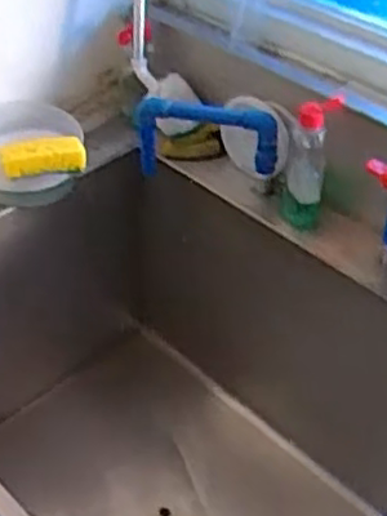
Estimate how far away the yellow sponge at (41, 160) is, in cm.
99.0
